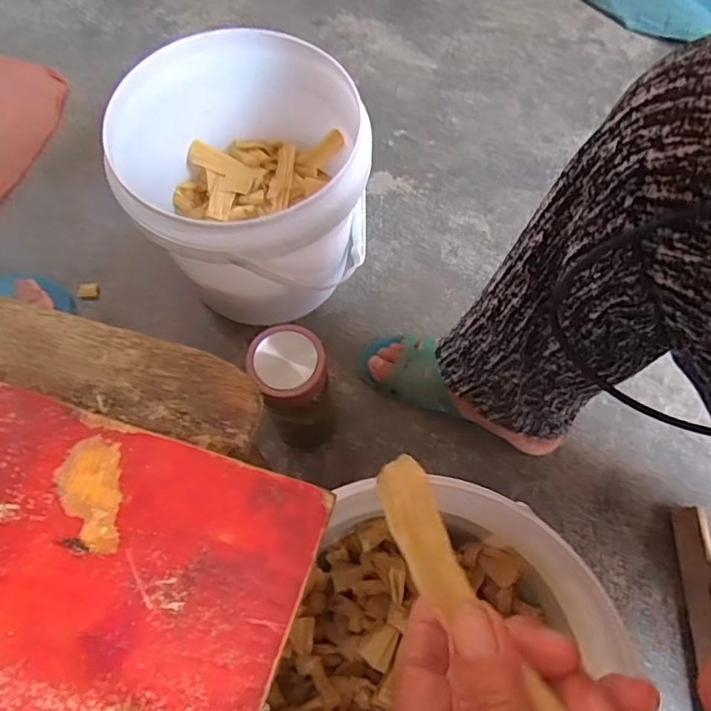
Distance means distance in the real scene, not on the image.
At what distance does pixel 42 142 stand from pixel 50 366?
734 mm

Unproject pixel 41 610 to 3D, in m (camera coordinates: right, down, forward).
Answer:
(-0.097, 0.079, 0.175)

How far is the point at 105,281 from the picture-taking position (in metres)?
0.72

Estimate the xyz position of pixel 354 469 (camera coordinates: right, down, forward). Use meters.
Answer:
(-0.001, 0.128, 0.637)

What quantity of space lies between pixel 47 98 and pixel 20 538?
84.4 cm

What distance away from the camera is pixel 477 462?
0.64m

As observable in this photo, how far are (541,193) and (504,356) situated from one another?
1.273 ft

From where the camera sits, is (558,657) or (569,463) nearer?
(558,657)

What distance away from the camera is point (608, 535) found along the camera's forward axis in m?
0.61

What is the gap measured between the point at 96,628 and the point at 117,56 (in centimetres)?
93.5

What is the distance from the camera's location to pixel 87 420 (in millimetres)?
199

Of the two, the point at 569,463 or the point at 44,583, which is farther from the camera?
the point at 569,463

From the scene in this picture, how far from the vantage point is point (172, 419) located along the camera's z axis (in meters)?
0.21

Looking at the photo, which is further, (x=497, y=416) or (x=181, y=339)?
(x=181, y=339)

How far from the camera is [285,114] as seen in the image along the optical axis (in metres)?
0.65

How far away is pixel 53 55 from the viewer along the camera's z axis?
870 mm

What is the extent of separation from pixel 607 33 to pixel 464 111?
0.30 meters

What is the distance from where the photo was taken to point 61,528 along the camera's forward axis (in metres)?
0.18

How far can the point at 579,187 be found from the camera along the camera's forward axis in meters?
0.34

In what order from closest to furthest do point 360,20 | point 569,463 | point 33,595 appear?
point 33,595 → point 569,463 → point 360,20

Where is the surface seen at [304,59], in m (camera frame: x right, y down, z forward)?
(-0.053, -0.306, 0.591)

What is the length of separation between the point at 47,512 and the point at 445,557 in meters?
0.15

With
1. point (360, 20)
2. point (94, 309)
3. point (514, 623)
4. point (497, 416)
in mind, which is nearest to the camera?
point (514, 623)
